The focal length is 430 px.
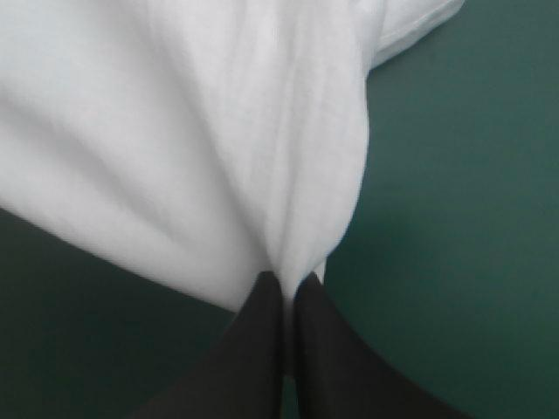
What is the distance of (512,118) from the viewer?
16.8 centimetres

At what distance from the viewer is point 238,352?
0.08 metres

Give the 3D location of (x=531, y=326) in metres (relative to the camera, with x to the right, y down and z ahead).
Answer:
(0.101, 0.055, 0.174)

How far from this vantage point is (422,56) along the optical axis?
0.17 m

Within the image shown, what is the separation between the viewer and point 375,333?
0.583 feet

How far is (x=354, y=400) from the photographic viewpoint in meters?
0.06

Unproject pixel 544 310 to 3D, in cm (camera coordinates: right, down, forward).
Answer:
(10.6, 4.8, 17.3)

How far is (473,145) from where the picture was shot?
0.557 feet

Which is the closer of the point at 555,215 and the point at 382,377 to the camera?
the point at 382,377

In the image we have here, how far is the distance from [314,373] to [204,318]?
0.383ft

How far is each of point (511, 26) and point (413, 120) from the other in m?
0.05

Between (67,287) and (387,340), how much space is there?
0.441 feet

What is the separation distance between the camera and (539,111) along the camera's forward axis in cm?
16.8

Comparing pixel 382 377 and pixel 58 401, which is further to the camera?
pixel 58 401

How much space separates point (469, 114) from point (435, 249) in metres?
0.05

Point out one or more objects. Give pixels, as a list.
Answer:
- T-shirt [219,131]

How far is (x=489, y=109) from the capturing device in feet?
0.55

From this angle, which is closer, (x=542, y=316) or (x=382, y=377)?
(x=382, y=377)
